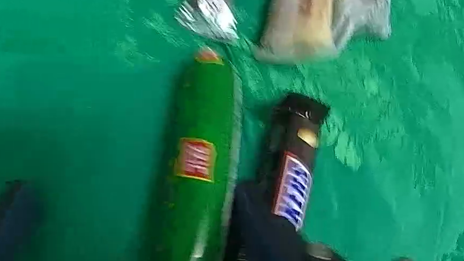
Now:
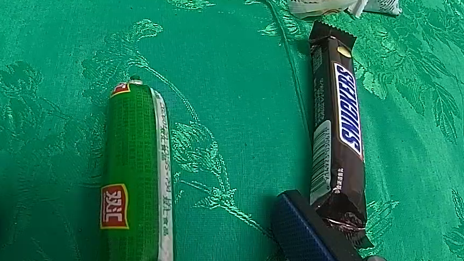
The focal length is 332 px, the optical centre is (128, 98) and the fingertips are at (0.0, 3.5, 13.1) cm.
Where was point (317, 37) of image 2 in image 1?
[280, 109]
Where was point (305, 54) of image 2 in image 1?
[265, 123]
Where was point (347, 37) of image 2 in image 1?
[317, 107]
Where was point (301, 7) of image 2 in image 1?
[268, 56]
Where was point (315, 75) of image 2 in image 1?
[268, 159]
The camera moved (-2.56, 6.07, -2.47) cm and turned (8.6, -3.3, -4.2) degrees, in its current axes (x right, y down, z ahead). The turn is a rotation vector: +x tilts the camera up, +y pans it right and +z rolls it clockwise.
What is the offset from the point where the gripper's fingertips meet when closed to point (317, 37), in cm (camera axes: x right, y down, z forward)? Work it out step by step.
Match in image 1: (280, 109)
Lens distortion: too large to triangulate
Estimated depth: about 15.1 cm
Right of the camera: about 9.9 cm
Down from the camera: about -3.2 cm
From the fingertips = (right, down, depth) - fingertips = (9.9, -3.2, 15.1) - (0.0, 3.5, 13.1) = (9.9, -6.7, 2.0) cm
Would the fingertips close on that exact spot? no
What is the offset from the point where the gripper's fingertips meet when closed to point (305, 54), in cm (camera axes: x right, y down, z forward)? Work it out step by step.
Match in image 1: (265, 123)
Lens distortion: significant, but it mostly cancels in the depth
With the camera's turn undone = (265, 123) rotated by (-8.6, 3.3, 4.2) degrees = (288, 187)
Parallax in y = 187 - 54 = 133 px
Pixels from centre = 187 - 98 = 89 px
Depth = (focal length * move down - pixels from centre * move ahead) / parallax = (332 * 6.07 - 89 * (-2.47)) / 133 = (2015.24 - (-219.83)) / 133 = 2235.07 / 133 = 16.8 cm
Right of the camera: about 10.0 cm
Down from the camera: about -2.5 cm
From the fingertips = (right, down, depth) - fingertips = (10.0, -2.5, 16.8) - (0.0, 3.5, 13.1) = (10.0, -6.0, 3.7) cm
Would the fingertips close on that exact spot? no
